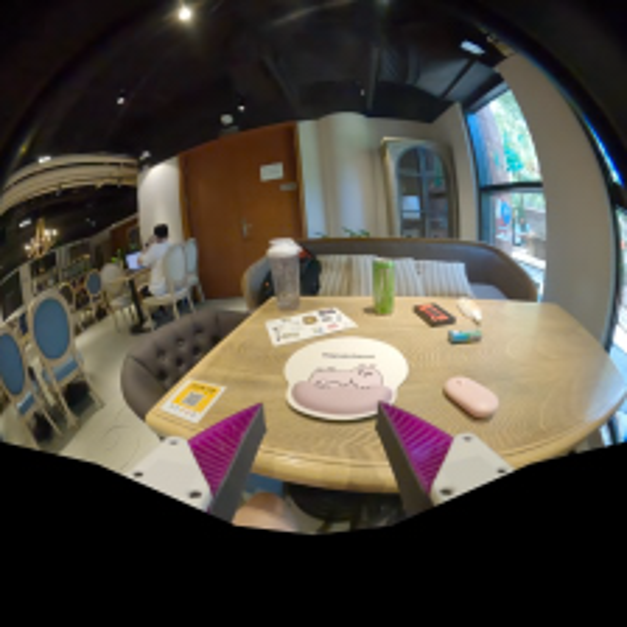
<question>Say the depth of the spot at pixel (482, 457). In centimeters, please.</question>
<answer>6.9</answer>
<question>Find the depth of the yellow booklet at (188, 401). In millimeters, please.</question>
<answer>380</answer>
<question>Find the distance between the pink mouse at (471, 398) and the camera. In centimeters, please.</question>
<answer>29.7</answer>
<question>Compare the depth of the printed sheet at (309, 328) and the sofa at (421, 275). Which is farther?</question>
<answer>sofa</answer>
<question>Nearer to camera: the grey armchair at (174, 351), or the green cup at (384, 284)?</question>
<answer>green cup</answer>
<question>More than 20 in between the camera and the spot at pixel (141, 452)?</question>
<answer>yes</answer>
